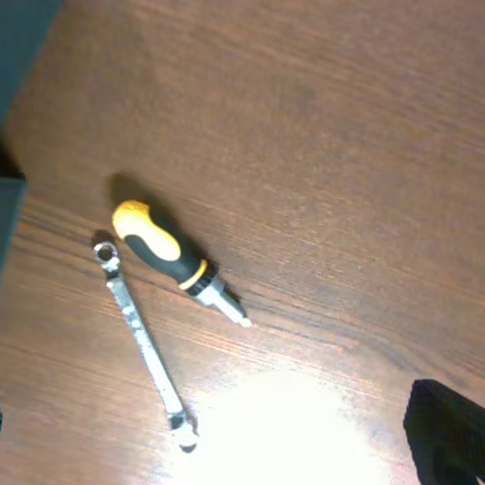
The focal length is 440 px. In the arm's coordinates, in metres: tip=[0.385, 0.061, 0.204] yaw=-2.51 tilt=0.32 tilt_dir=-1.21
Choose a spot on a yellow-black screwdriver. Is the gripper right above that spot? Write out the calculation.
Yellow-black screwdriver: at (154, 237)
Going straight down, the gripper lands at: (177, 262)
Offset right in the image: about -0.015 m
Offset up in the image: about 0.017 m
Image right, in the arm's axes = (cos(yaw), sin(yaw)) = (cos(-2.51), sin(-2.51)) = (-0.807, -0.590)
Image up, in the arm's axes = (-sin(yaw), cos(yaw)) = (0.590, -0.807)
Move = offset right * image right + offset up * image up = -0.015 * (-0.807, -0.590) + 0.017 * (0.590, -0.807) = (0.022, -0.005) m
Goal = tip + move = (0.385, 0.061) + (0.022, -0.005) = (0.407, 0.056) m
Length of the move = sqrt(0.022^2 + (-0.005)^2) = 0.023 m
Lined up (within 0.02 m)? 0.023 >= 0.02, so no
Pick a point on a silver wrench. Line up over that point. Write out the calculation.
Silver wrench: at (105, 251)
Going straight down, the gripper lands at: (177, 262)
Offset right in the image: about -0.049 m
Offset up in the image: about 0.005 m
Image right, in the arm's axes = (cos(yaw), sin(yaw)) = (cos(-2.51), sin(-2.51)) = (-0.807, -0.590)
Image up, in the arm's axes = (-sin(yaw), cos(yaw)) = (0.590, -0.807)
Move = offset right * image right + offset up * image up = -0.049 * (-0.807, -0.590) + 0.005 * (0.590, -0.807) = (0.042, 0.025) m
Goal = tip + move = (0.385, 0.061) + (0.042, 0.025) = (0.427, 0.086) m
Length of the move = sqrt(0.042^2 + 0.025^2) = 0.049 m
Lined up before moving (within 0.02 m)? 0.049 >= 0.02, so no
